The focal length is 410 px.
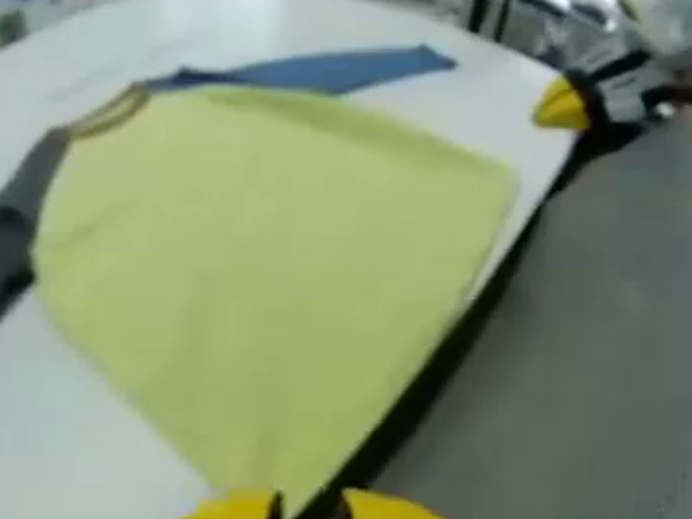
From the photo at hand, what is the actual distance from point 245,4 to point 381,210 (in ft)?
2.418

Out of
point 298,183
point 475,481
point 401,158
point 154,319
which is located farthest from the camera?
point 401,158

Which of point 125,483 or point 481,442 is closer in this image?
point 125,483

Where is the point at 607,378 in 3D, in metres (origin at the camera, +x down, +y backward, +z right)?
(0.078, -0.252, 0.195)

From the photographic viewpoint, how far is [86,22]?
29.11 inches

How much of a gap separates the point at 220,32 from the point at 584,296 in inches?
26.30

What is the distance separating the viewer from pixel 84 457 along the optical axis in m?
0.169

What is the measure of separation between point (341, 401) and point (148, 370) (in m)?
0.109

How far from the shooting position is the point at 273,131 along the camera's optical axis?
0.379 m

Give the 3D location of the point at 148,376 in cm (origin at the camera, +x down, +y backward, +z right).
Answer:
(6.2, -20.3, -10.8)

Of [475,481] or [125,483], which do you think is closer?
[125,483]

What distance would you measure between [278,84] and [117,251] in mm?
294

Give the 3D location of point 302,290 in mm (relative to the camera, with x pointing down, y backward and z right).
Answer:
(19, -252, -27)

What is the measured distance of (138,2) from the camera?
0.841 meters

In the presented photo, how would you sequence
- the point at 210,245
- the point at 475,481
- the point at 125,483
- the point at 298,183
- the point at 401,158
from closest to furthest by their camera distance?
the point at 125,483, the point at 475,481, the point at 210,245, the point at 298,183, the point at 401,158

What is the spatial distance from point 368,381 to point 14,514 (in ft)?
0.719

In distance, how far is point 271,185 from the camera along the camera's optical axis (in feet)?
1.058

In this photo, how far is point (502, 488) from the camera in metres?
0.197

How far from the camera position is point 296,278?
10.19 inches

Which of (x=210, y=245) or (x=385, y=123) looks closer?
(x=210, y=245)

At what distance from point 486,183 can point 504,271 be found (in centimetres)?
9.5

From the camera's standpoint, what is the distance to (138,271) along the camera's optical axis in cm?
25.2

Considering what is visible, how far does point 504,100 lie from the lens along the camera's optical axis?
531 mm
